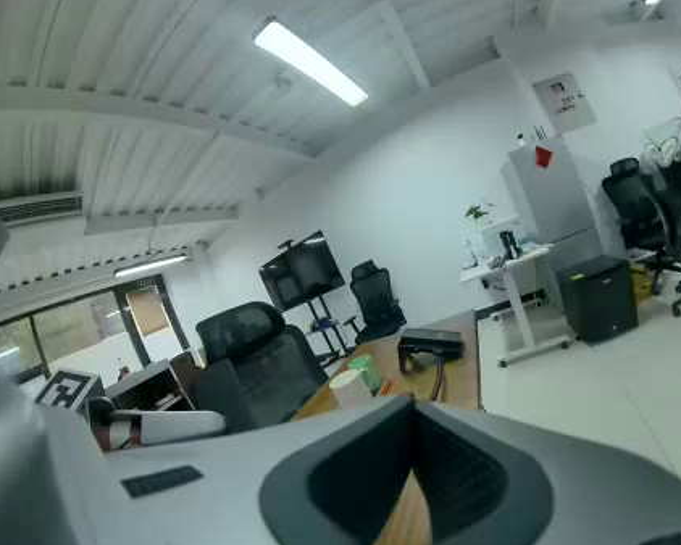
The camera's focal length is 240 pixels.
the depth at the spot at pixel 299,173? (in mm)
3145 mm

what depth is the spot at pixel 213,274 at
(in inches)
180.9 in

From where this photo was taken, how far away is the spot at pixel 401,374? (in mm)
677 mm

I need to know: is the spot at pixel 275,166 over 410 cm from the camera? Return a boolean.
false

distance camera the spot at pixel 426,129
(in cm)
219.7 cm

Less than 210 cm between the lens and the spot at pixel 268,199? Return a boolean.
false

